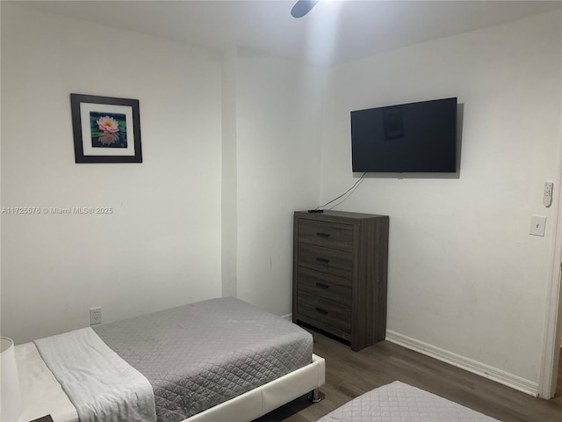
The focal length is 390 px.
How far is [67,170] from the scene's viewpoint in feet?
8.55

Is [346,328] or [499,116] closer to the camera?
[499,116]

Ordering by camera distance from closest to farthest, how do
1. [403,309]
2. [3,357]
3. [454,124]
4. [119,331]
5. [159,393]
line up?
[3,357] < [159,393] < [119,331] < [454,124] < [403,309]

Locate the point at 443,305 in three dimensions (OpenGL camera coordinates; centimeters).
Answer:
(126, -73, -299)

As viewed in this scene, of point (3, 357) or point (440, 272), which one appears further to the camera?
point (440, 272)

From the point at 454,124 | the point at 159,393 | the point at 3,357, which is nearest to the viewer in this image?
the point at 3,357

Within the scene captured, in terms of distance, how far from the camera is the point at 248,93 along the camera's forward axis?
3.23 metres

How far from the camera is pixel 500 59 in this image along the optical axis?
261 cm

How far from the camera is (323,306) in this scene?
3.37m

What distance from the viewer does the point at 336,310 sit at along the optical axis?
3.26 meters

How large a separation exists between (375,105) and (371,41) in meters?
0.56

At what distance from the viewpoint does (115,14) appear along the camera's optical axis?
8.23 ft

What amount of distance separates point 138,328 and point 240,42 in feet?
7.28

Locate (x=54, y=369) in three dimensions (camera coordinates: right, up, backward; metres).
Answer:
(-1.08, -0.76, -1.84)

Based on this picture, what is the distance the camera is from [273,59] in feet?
11.0

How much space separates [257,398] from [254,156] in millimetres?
1925

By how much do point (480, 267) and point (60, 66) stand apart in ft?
10.5

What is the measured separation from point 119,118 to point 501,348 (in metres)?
3.15

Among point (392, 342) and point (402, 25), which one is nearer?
point (402, 25)

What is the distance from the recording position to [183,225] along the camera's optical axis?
3182 millimetres

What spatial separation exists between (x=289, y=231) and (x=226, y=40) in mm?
1718

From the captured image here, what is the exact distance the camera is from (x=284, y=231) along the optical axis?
3.60 metres

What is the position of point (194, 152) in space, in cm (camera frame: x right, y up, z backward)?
(-72, 48, -319)
